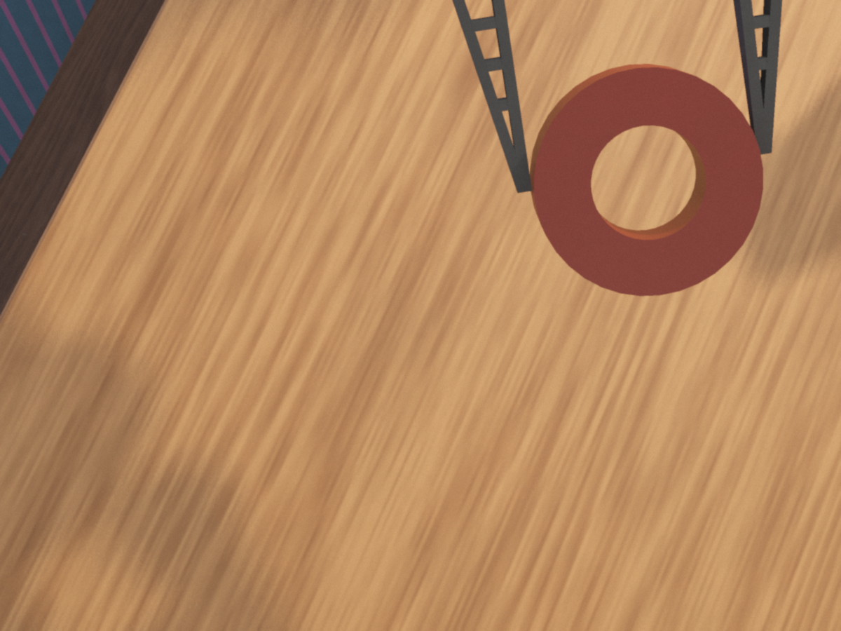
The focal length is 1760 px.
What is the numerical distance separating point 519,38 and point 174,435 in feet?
0.681

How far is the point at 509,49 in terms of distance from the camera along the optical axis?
48.7 cm

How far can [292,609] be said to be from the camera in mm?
643

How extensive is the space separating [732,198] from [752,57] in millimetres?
39

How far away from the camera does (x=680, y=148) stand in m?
0.690

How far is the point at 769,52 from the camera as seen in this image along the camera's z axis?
488 mm

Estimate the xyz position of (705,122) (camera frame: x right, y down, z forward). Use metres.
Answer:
(0.079, -0.053, 0.487)

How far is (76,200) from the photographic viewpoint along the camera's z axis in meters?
0.683

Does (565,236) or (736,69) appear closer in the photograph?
(565,236)

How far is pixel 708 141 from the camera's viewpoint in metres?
0.488

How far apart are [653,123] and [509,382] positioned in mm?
197

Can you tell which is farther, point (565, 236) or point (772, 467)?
point (772, 467)

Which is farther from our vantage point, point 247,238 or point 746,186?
point 247,238

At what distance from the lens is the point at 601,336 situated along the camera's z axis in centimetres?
67.0

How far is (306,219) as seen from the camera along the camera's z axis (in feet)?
2.236

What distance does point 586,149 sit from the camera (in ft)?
1.602

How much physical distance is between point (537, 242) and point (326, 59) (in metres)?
0.112

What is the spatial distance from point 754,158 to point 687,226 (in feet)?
0.085

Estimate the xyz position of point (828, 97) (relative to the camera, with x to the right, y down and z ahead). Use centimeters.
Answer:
(16.1, -8.6, 69.5)

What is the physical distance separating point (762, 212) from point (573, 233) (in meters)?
0.211

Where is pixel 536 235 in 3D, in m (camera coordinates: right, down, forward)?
(0.045, -0.031, 0.680)
